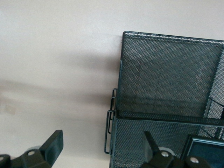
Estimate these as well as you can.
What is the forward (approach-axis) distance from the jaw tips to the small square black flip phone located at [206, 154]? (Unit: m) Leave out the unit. 0.064
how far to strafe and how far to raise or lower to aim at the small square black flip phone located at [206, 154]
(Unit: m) right by 0.177 and down by 0.071
